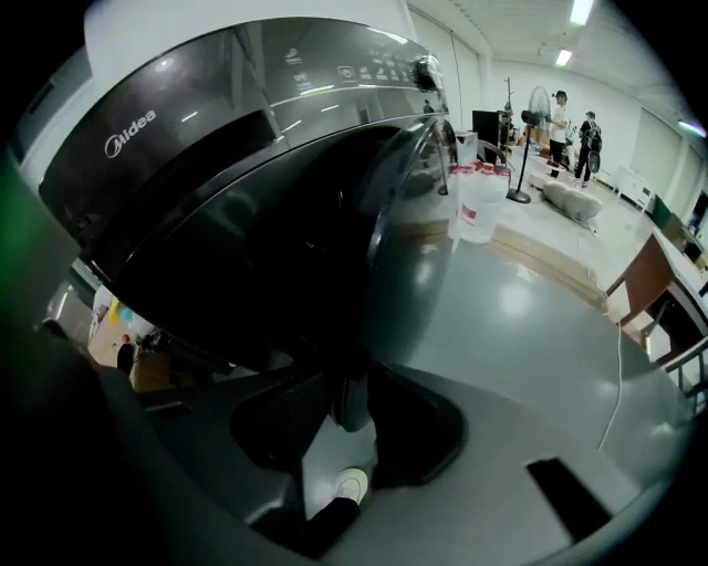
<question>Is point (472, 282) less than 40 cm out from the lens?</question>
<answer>No</answer>
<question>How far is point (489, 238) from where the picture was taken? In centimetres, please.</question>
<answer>100.1 cm</answer>
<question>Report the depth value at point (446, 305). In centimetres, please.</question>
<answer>72.0 cm</answer>
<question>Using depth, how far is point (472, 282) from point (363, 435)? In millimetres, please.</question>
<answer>844 mm</answer>
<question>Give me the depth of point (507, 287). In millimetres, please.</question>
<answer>685 mm</answer>
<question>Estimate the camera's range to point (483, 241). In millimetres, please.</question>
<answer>1001 mm</answer>
